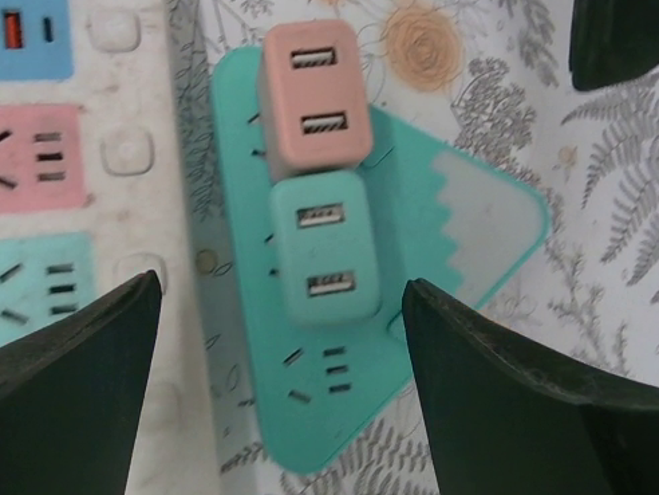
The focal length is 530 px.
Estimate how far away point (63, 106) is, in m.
0.168
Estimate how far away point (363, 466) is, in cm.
21.8
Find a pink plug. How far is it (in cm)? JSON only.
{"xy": [315, 98], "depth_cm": 14.1}
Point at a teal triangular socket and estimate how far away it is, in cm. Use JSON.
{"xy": [478, 238], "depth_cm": 19.0}
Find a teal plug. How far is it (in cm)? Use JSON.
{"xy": [318, 251], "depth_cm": 13.7}
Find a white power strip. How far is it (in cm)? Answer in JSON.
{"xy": [44, 63], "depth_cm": 16.8}
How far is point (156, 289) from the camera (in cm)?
14.8
